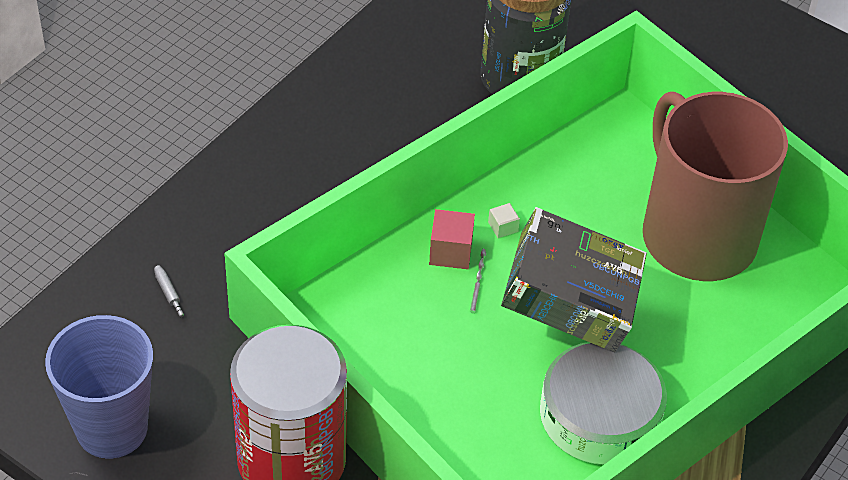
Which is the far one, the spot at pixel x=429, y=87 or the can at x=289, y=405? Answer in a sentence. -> Of the spot at pixel x=429, y=87 and the can at x=289, y=405, the more distant from the viewpoint is the spot at pixel x=429, y=87.
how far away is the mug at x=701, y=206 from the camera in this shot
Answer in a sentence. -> The estimated depth of the mug at x=701, y=206 from the camera is 1.24m.
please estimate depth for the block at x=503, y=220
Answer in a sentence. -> The range from the camera to the block at x=503, y=220 is 1.31m.
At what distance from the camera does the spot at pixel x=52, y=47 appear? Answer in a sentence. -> Measured from the camera, the spot at pixel x=52, y=47 is 2.72m away.
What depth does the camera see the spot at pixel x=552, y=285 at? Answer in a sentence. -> The depth of the spot at pixel x=552, y=285 is 1.19m.
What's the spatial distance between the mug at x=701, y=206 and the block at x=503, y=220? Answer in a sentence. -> A straight line from the mug at x=701, y=206 to the block at x=503, y=220 would be 0.15m long.
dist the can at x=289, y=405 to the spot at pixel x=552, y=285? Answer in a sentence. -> The can at x=289, y=405 and the spot at pixel x=552, y=285 are 0.21m apart.
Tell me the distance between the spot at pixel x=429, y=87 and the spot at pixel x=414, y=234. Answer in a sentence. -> Measured point to point, the spot at pixel x=429, y=87 and the spot at pixel x=414, y=234 are 0.16m apart.
